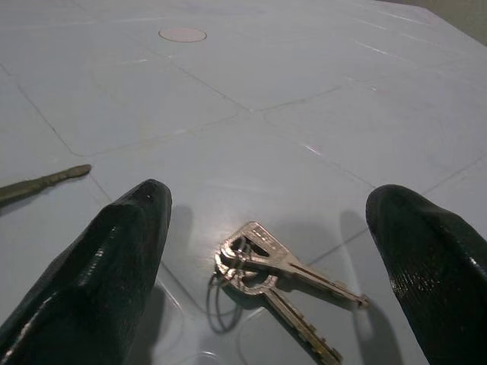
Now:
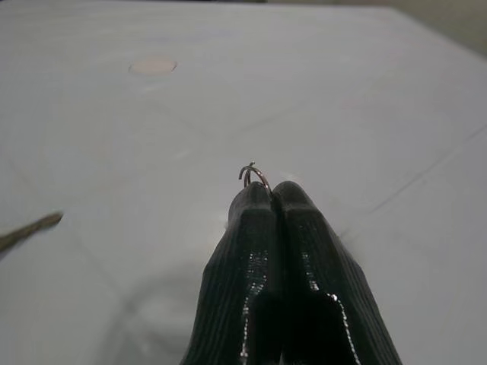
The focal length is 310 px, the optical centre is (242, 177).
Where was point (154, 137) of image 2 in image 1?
[185, 103]
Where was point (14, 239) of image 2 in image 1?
[42, 184]
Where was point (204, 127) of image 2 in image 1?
[235, 99]
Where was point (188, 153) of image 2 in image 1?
[219, 123]
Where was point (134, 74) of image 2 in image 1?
[163, 40]
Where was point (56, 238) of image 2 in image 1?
[85, 189]
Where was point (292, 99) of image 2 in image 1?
[325, 83]
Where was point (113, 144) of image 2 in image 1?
[143, 105]
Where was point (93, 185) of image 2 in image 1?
[122, 142]
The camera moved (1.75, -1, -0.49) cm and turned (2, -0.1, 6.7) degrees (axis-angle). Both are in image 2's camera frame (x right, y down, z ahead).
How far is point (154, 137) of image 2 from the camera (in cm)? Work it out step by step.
Match in image 1: (185, 103)
Lens distortion: small
Without the rotation = (185, 103) rotated by (-2, 0.1, -6.7) degrees = (178, 121)
Shift in x = 178 - 154 = 24 px
Pixels from centre = 178 - 242 = -64 px
Depth = (focal length * move right - pixels from centre * move ahead) / shift = (310 * 1.75 - (-64) * (-0.49)) / 24 = (542.5 - 31.36) / 24 = 511.14 / 24 = 21.3 cm
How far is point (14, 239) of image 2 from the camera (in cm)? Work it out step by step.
Match in image 1: (42, 184)
Lens distortion: small
Without the rotation = (42, 184) rotated by (-2, 0.1, -6.7) degrees = (45, 218)
Shift in x = 45 - 14 = 31 px
Pixels from centre = 45 - 242 = -197 px
Depth = (focal length * move right - pixels from centre * move ahead) / shift = (310 * 1.75 - (-197) * (-0.49)) / 31 = (542.5 - 96.53) / 31 = 445.97 / 31 = 14.4 cm
